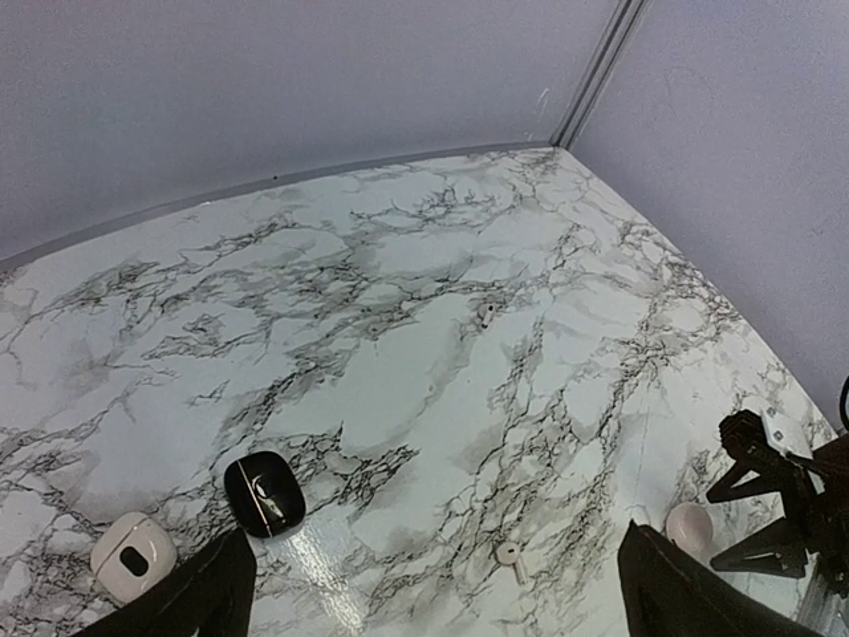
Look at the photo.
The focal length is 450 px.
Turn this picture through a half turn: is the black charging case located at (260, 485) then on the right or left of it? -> right
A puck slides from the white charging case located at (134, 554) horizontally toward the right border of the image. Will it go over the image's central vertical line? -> yes
